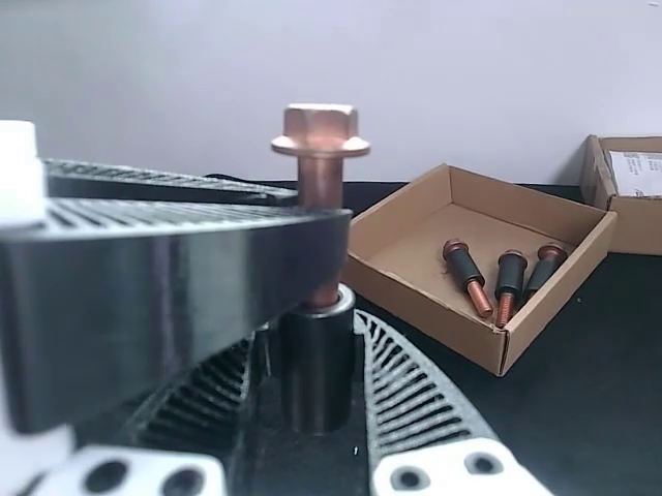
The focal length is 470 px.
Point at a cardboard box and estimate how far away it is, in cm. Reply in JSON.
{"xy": [541, 217], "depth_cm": 38.7}
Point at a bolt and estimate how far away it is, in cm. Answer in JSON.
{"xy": [470, 279], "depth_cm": 34.3}
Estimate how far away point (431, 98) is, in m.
0.451
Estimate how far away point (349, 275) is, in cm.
35.8
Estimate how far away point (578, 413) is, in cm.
26.6
